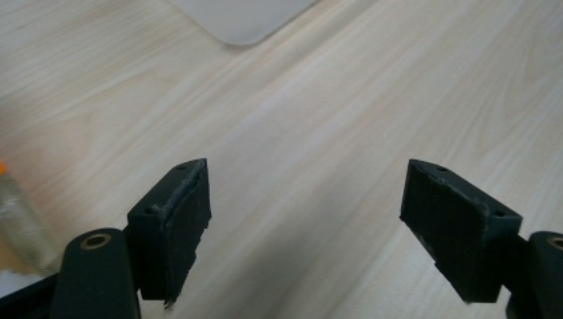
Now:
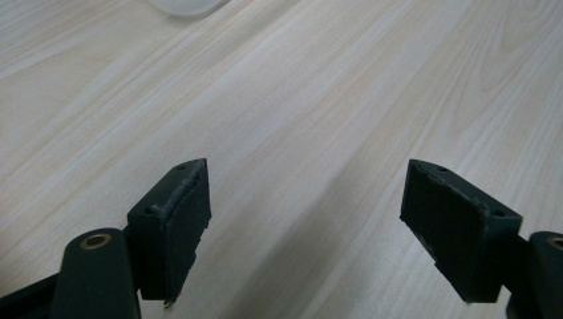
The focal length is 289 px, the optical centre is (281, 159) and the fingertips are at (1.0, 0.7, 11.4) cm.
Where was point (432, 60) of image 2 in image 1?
[458, 87]
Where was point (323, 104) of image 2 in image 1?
[358, 124]
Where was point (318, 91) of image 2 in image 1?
[353, 112]
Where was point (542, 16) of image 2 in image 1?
out of view
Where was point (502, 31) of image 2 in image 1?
[526, 62]
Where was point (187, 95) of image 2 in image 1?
[240, 112]
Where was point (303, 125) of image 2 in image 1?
[340, 142]
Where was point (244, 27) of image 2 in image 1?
[289, 55]
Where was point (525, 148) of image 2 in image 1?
[547, 171]
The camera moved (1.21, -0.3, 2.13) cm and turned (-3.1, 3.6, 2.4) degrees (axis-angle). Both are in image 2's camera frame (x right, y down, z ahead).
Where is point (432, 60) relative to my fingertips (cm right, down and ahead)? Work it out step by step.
Match in image 1: (458, 87)
Lens distortion: small
Without the rotation = (458, 87) rotated by (3.1, -3.6, -2.4) degrees = (433, 66)
Parallax in y = 66 - 60 = 6 px, too small to triangulate
Estimated depth ≈ 18.0 cm
Right of the camera = (x - centre x) × depth / focal length = (432 - 281) × 18.0 / 289 = 9.4 cm
Down from the camera = (y - centre y) × depth / focal length = (60 - 159) × 18.0 / 289 = -6.2 cm
From the fingertips = (right, down, depth) - fingertips = (9.4, -6.2, 18.0) - (1.0, 0.7, 11.4) = (8.4, -6.9, 6.6) cm
Between the fingers? no
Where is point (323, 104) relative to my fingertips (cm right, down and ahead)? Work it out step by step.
Match in image 1: (358, 124)
Lens distortion: small
Without the rotation = (358, 124) rotated by (3.1, -3.6, -2.4) degrees = (338, 106)
Parallax in x = 338 - 323 = 15 px
Pixels from centre = 338 - 281 = 57 px
Depth = (focal length × move right - pixels from centre × move ahead) / parallax = (289 × 1.21 - 57 × 2.13) / 15 = (349.69 - 121.41) / 15 = 228.28 / 15 = 15.2 cm
Right of the camera = (x - centre x) × depth / focal length = (323 - 281) × 15.2 / 289 = 2.2 cm
Down from the camera = (y - centre y) × depth / focal length = (104 - 159) × 15.2 / 289 = -2.9 cm
From the fingertips = (right, down, depth) - fingertips = (2.2, -2.9, 15.2) - (1.0, 0.7, 11.4) = (1.2, -3.6, 3.8) cm
Between the fingers? no
